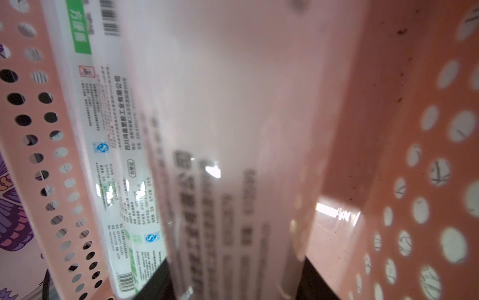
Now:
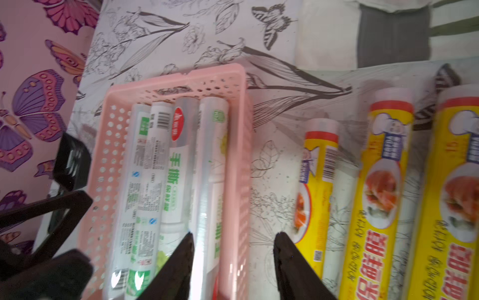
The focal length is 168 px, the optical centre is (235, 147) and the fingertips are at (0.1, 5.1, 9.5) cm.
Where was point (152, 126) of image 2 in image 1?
[94, 30]
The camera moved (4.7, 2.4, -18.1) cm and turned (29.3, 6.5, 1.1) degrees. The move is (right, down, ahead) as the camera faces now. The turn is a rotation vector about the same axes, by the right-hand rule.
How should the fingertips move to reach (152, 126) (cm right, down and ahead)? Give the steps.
Same point in image 1: (94, 30)
Lens distortion: small
Corrected for the turn = (94, 30) rotated by (-29.3, -6.5, -1.1) degrees = (88, 128)
Disparity in x = 88 - 152 = -64 px
Pixels from centre = 88 - 235 = -147 px
Depth = (focal length * move right - pixels from centre * move ahead) / disparity = (168 * 4.7 - (-147) * (-18.1)) / (-64) = (789.6 - 2660.7) / (-64) = -1871.1 / (-64) = 29.2 cm
Right of the camera: about -14.3 cm
Down from the camera: about -3.3 cm
From the fingertips = (right, down, depth) - fingertips = (-14.3, -3.3, 29.2) - (0.1, 5.1, 9.5) = (-14.4, -8.4, 19.7) cm
Between the fingers? no
